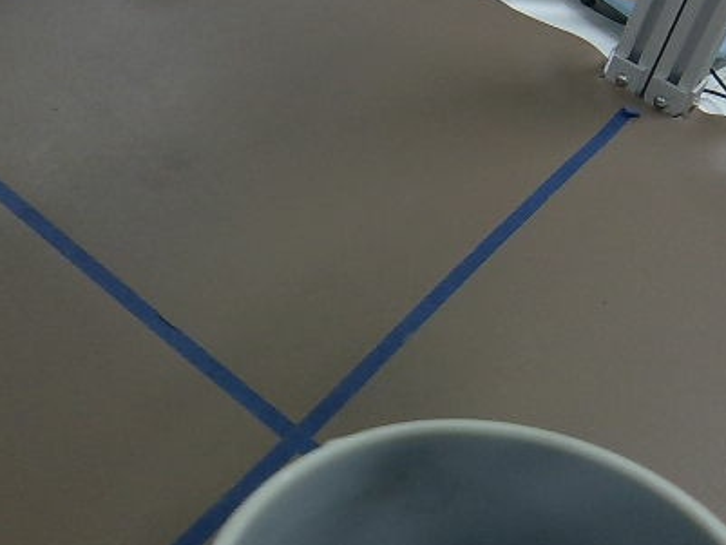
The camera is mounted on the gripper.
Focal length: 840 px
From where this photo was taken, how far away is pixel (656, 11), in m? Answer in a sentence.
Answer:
Relative to the camera, pixel (656, 11) sits at a depth of 0.558 m.
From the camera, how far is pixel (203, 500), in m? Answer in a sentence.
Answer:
From the viewpoint of this photo, pixel (203, 500) is 0.379 m away.
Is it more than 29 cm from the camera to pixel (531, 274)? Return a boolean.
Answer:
true
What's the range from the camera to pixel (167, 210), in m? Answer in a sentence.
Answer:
Measured from the camera, pixel (167, 210) is 0.489 m away.
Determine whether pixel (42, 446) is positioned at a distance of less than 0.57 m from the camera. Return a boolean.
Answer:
true
